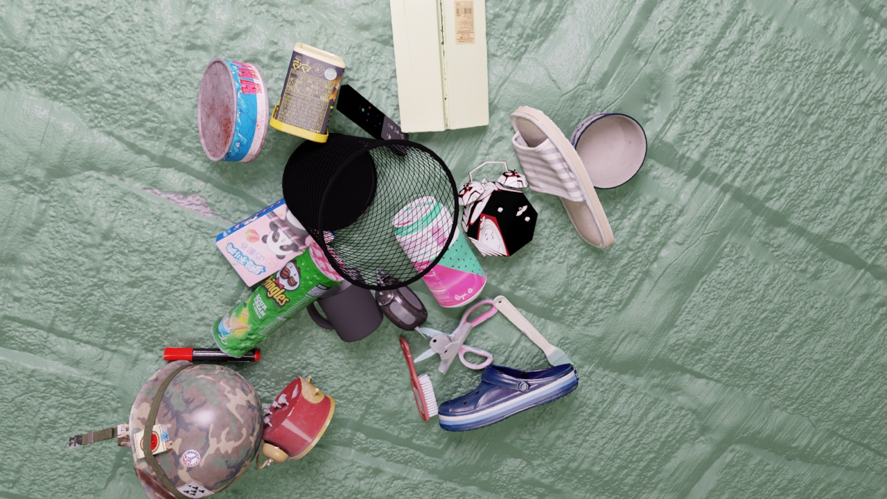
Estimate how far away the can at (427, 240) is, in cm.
97.9
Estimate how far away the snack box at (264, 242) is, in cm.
95.3
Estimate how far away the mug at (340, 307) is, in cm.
100.2
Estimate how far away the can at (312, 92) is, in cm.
83.1
